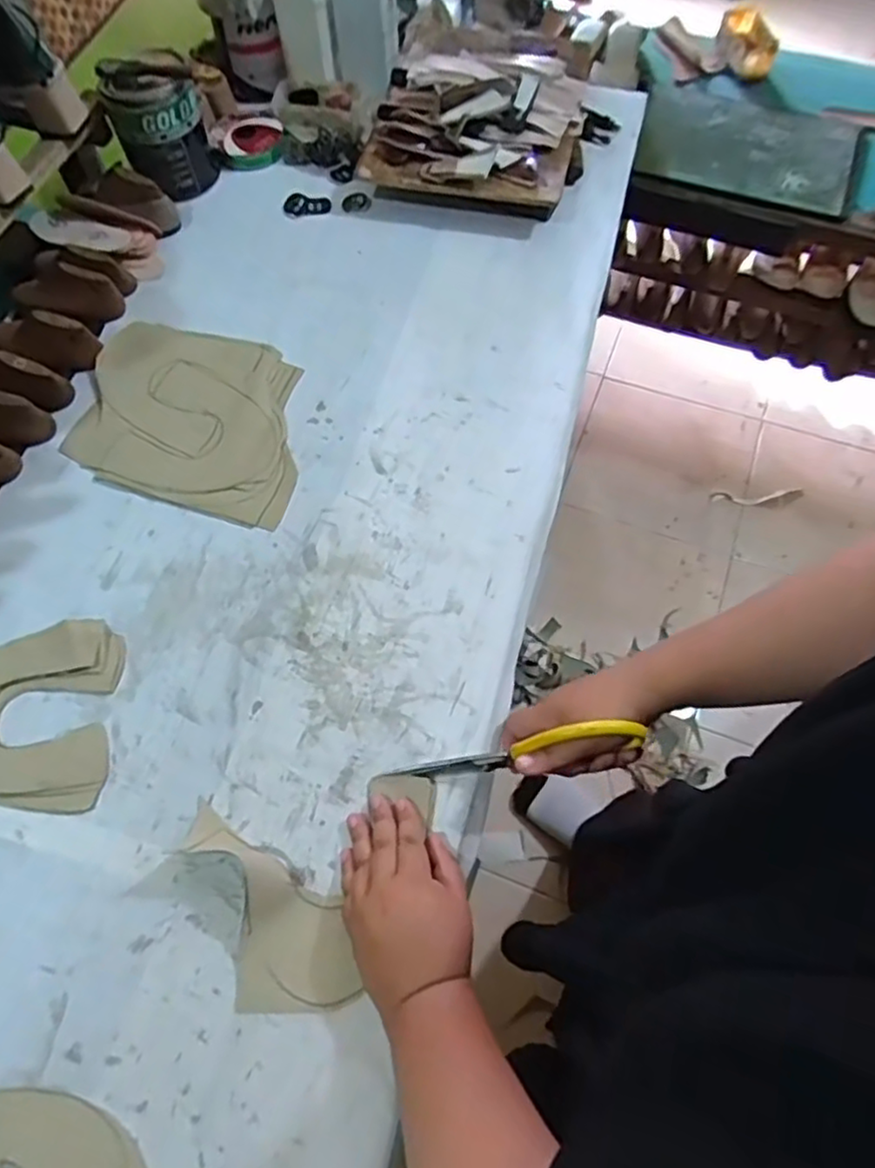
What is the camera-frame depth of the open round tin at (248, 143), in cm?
92.6
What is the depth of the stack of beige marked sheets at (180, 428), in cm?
73.8
